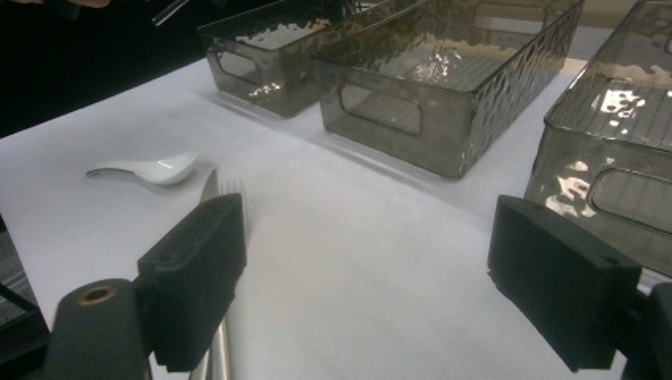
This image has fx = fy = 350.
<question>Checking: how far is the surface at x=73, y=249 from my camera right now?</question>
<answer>approx. 26.8 centimeters</answer>
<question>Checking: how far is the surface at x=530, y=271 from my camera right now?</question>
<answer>approx. 8.3 centimeters</answer>
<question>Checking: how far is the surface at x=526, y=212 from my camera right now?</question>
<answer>approx. 8.6 centimeters</answer>
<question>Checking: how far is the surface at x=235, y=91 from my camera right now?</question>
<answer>approx. 42.6 centimeters</answer>
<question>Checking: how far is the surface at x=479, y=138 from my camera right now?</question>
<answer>approx. 26.9 centimeters</answer>
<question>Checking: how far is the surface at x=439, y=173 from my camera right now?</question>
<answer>approx. 27.8 centimeters</answer>
